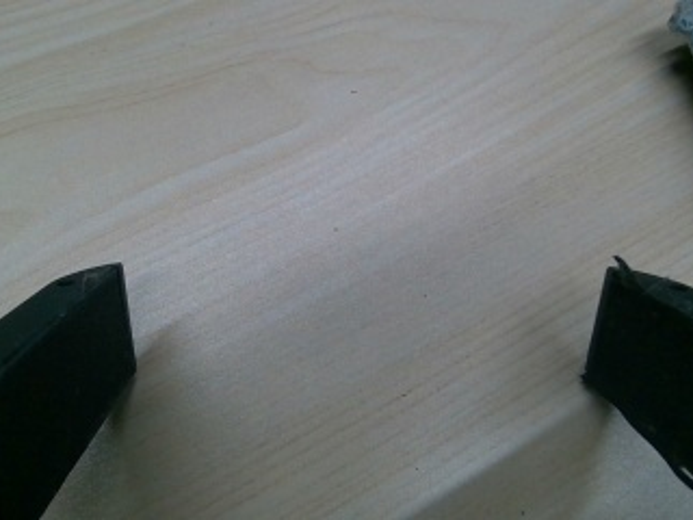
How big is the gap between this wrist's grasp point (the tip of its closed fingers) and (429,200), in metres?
0.028

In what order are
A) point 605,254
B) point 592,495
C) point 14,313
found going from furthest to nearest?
point 605,254 > point 592,495 > point 14,313

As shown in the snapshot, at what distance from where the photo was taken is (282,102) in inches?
5.10

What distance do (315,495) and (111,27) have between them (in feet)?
0.475

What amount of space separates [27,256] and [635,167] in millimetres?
152

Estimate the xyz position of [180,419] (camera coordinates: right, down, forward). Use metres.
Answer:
(-0.033, 0.032, 0.092)

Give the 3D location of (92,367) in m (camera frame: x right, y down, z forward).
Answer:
(-0.041, 0.017, 0.072)

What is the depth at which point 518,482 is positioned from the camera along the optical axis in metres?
0.090

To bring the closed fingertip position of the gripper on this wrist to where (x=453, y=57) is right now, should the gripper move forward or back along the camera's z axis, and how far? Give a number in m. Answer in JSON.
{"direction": "forward", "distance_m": 0.026}

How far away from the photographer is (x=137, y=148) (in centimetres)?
12.1

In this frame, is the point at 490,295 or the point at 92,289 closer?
the point at 92,289

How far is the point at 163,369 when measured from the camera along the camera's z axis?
0.096 meters

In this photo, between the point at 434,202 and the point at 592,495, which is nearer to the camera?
the point at 592,495

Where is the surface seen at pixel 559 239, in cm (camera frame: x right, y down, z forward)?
(5.0, -0.5, 11.4)

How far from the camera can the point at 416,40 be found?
143mm

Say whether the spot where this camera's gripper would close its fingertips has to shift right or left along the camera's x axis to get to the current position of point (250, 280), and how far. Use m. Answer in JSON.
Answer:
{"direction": "left", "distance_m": 0.025}

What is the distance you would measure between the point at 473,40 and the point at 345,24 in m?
0.039

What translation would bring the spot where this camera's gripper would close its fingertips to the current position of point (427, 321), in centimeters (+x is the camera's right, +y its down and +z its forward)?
(1.5, 0.6, -1.1)

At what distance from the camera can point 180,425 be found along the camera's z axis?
0.092 m

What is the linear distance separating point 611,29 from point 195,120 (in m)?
0.128

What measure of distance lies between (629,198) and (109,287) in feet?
0.391

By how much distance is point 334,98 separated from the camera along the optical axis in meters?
0.131

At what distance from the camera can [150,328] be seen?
0.099 m

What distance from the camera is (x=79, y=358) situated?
0.227 feet

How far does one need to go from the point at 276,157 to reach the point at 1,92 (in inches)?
3.29

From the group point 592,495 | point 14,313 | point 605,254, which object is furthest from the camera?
point 605,254
